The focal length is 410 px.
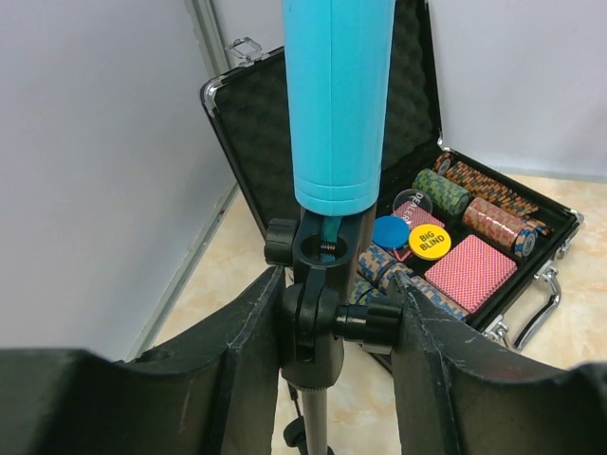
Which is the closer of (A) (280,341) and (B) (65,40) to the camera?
(A) (280,341)

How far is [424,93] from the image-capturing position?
1.742 ft

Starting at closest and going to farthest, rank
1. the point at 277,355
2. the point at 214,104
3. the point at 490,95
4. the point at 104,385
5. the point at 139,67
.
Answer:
1. the point at 104,385
2. the point at 277,355
3. the point at 214,104
4. the point at 139,67
5. the point at 490,95

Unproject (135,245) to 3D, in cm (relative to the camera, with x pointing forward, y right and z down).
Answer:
(50.3, -20.0, 2.2)

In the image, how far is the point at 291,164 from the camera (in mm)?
453

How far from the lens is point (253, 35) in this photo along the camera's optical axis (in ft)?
1.892

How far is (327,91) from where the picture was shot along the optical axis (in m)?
0.116

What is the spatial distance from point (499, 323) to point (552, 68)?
0.330m

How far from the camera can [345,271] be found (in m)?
0.136

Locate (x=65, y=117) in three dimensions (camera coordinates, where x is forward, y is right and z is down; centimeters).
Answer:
(39.5, -22.0, -10.2)

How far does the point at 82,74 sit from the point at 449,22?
1.346ft

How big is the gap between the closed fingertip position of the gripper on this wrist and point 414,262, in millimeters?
346

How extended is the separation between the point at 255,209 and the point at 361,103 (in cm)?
33.1

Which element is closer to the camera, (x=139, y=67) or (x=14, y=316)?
(x=14, y=316)

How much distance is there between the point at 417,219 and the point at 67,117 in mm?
393

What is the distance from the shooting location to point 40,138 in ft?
1.230

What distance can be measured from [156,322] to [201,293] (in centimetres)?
6.1

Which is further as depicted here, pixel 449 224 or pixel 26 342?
pixel 449 224

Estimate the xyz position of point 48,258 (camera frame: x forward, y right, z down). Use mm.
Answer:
(398, -237, 29)

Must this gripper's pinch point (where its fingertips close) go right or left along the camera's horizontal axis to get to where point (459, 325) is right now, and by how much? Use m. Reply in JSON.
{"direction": "right", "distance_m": 0.024}

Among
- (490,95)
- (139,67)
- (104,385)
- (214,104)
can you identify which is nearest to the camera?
(104,385)

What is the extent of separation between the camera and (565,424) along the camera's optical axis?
0.100ft

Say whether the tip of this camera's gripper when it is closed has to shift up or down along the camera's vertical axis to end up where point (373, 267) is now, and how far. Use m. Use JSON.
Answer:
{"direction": "down", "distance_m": 0.025}

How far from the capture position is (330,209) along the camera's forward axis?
14.0 cm

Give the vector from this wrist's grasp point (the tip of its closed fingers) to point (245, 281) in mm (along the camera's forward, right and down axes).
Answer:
(366, -83, 47)

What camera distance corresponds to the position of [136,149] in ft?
1.594

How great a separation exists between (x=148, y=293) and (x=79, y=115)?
231mm
